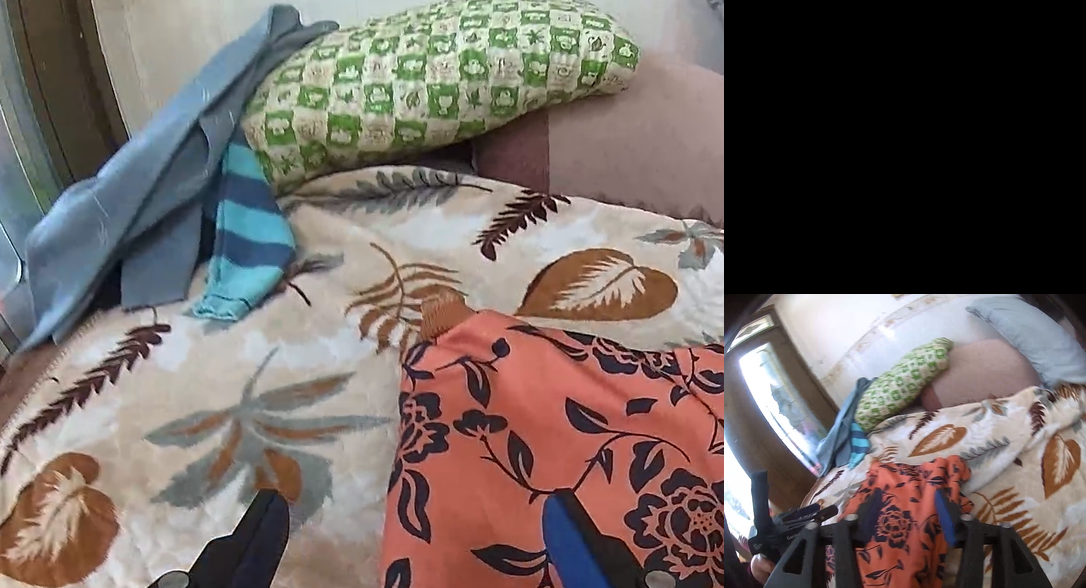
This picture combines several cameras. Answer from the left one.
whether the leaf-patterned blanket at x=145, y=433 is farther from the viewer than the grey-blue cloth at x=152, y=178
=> No.
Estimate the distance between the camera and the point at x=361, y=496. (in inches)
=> 9.1 inches.
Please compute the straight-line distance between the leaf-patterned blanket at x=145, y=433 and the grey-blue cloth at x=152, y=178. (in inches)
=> 10.7 inches.
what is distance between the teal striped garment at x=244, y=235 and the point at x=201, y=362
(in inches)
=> 6.5 inches.
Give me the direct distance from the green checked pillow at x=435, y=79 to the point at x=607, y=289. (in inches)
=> 11.9 inches.
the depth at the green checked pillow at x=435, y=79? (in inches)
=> 18.2 inches.
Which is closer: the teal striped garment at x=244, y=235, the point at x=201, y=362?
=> The point at x=201, y=362.
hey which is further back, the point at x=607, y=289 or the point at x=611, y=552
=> The point at x=607, y=289.
